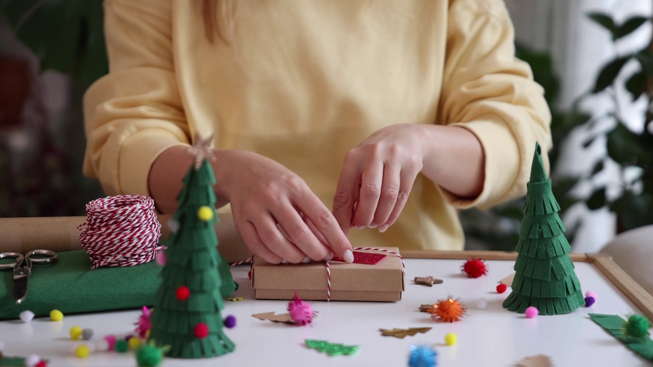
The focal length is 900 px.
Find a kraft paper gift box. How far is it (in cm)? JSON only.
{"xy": [342, 280], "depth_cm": 83.9}
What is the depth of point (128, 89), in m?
1.166
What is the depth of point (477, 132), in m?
1.055
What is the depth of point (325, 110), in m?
1.141
